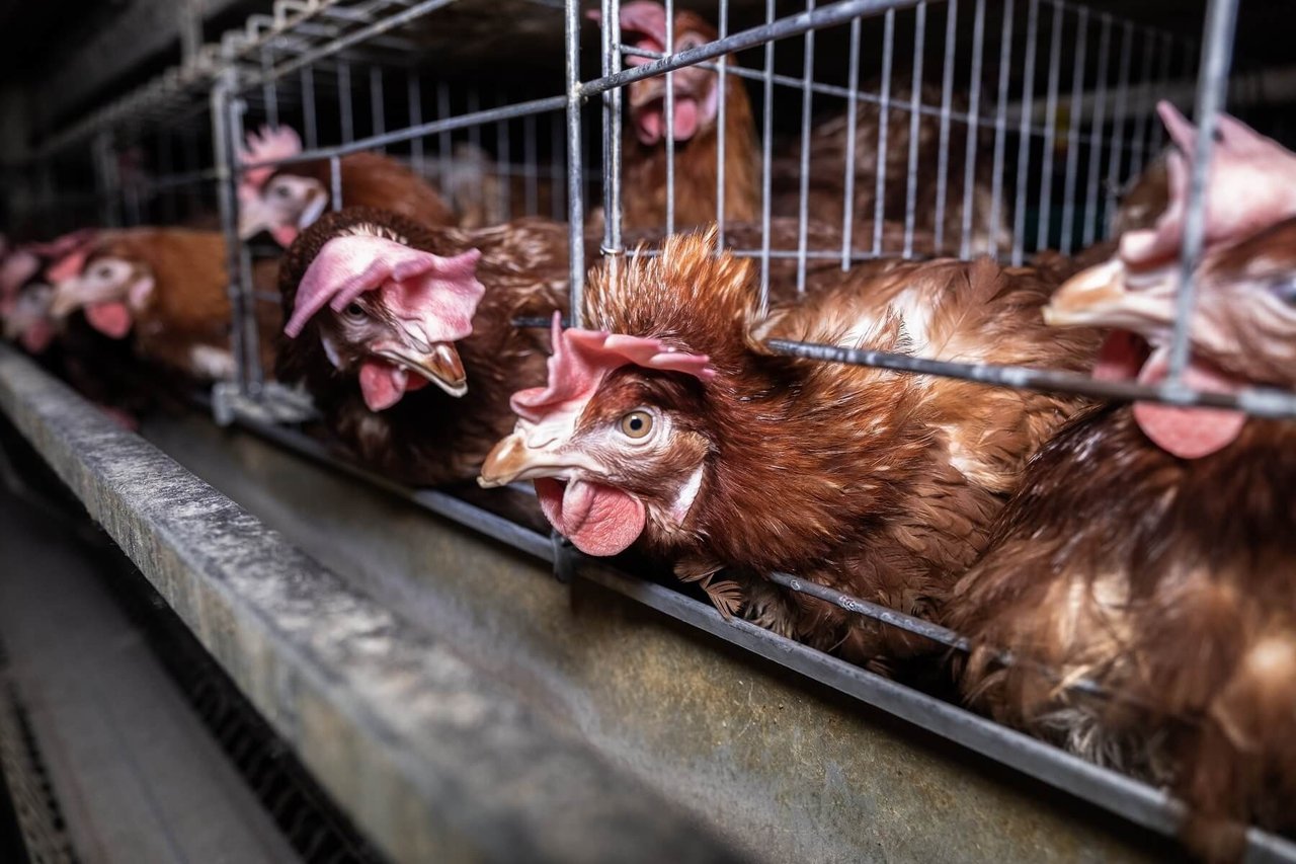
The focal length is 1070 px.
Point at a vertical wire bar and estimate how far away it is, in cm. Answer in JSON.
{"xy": [231, 212], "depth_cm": 69.2}
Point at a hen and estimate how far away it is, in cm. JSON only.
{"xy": [791, 433], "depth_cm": 36.3}
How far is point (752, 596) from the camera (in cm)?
40.3
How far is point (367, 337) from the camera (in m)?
0.453
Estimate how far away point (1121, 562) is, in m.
0.296
